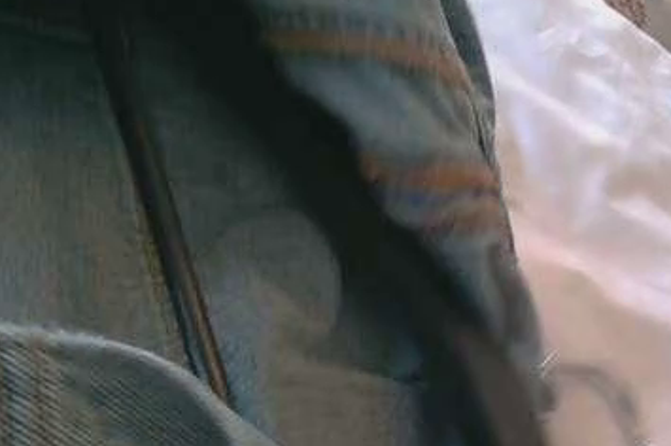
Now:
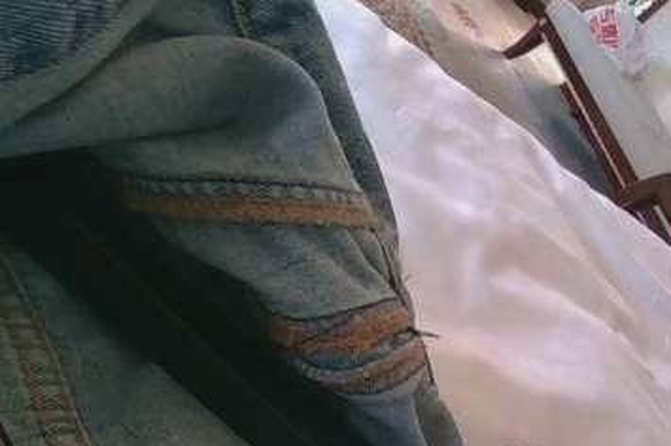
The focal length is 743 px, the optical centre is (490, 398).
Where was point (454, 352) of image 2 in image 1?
[556, 262]
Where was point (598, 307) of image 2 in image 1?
out of view
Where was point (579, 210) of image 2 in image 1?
out of view
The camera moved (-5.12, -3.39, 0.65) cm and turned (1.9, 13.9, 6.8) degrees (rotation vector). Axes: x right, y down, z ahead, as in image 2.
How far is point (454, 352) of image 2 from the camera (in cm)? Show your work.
Same point in image 1: (556, 262)
Lens distortion: small
Corrected for the turn = (556, 262) rotated by (-1.9, -13.9, -6.8) degrees = (360, 290)
Parallax in x = 360 - 454 = -94 px
Pixels from centre = 360 - 490 = -130 px
Depth = (focal length * move right - pixels from centre * move ahead) / parallax = (743 * (-5.12) - (-130) * 0.65) / (-94) = (-3804.16 - (-84.5)) / (-94) = -3719.66 / (-94) = 39.6 cm
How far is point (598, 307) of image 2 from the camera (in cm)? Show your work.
Same point in image 1: out of view, so can't triangulate
Depth: about 57.5 cm
